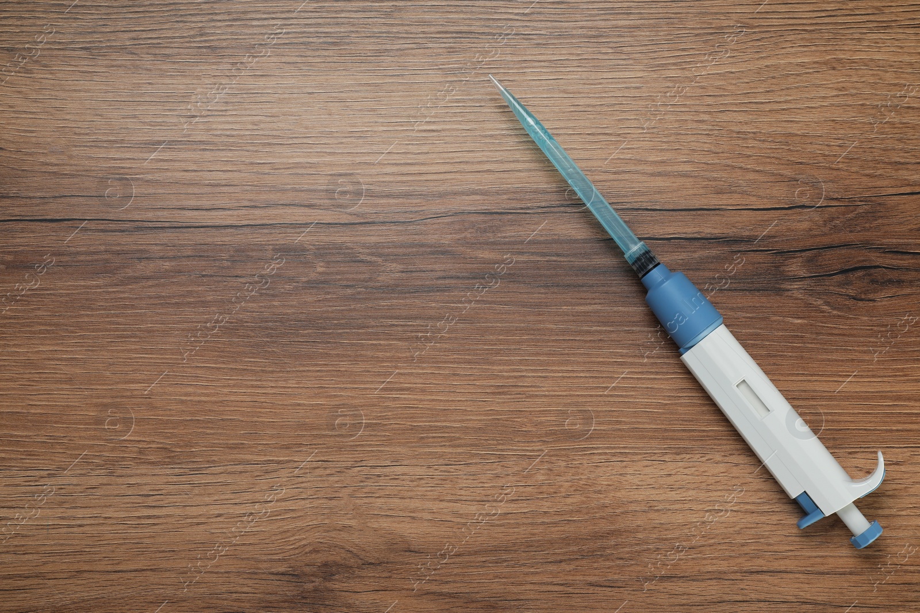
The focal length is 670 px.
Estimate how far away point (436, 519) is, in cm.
23.2
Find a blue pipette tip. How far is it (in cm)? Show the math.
Position in the image: (582, 187)
Endpoints: (490, 74), (651, 269)
Apparent span = sqrt((651 - 490)^2 + (269 - 74)^2) = 253 px
Real span ≈ 8.7 cm
Distance from the camera = focal length * real span / apparent span = 670 * 8.7 / 253 = 23.0 cm
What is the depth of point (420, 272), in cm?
23.8
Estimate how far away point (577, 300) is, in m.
0.238
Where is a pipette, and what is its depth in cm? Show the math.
Position in the image: (728, 369)
Endpoints: (492, 78), (867, 542)
Apparent span = sqrt((867 - 492)^2 + (542 - 78)^2) = 597 px
Real span ≈ 19.8 cm
Distance from the camera = focal length * real span / apparent span = 670 * 19.8 / 597 = 22.2 cm
